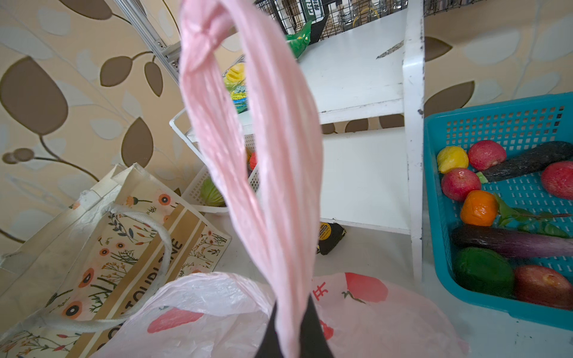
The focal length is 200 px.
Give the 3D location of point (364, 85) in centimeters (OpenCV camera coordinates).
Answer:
(6.0, -7.0, 17.0)

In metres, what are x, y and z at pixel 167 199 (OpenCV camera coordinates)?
(-0.295, 0.056, 0.467)

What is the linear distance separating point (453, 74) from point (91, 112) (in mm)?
881

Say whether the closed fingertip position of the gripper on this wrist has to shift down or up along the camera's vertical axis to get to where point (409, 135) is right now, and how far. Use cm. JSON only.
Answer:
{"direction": "up", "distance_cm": 7.8}

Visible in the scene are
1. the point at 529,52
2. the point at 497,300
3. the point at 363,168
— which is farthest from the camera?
the point at 529,52

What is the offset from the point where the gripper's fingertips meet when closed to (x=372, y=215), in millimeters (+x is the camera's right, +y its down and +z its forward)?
(111, 4, 186)

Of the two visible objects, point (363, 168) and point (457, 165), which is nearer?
point (363, 168)

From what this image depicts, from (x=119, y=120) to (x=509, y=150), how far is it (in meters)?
0.958

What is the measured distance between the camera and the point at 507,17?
35.1cm

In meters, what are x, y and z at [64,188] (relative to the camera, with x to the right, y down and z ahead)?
(-0.552, 0.032, 0.480)

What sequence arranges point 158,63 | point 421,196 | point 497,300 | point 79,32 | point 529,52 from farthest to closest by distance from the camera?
point 158,63, point 79,32, point 529,52, point 497,300, point 421,196

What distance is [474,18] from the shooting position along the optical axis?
36.7 centimetres

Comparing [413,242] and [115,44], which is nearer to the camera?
[413,242]

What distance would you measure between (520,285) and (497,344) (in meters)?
0.080

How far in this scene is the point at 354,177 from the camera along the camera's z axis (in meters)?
0.337

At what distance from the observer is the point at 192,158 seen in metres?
0.758

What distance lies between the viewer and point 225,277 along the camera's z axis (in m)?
0.174

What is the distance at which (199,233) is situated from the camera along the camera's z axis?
52.9cm

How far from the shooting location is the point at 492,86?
42.8 centimetres

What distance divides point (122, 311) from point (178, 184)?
15.58 inches

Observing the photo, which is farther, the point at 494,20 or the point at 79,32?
the point at 79,32

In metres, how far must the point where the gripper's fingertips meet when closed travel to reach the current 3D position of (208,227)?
0.523

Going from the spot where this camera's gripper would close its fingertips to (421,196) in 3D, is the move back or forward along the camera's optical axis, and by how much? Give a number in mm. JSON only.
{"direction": "forward", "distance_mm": 100}

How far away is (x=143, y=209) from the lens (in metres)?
0.428

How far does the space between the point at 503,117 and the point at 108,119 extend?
36.72 inches

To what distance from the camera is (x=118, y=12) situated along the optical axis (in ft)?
1.883

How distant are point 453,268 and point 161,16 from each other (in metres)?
0.894
